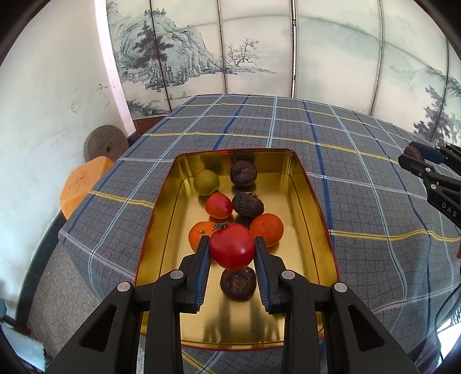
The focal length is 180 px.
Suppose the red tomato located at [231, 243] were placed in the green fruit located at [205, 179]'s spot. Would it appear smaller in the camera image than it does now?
Yes
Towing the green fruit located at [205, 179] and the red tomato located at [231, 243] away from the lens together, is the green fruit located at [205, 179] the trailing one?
No
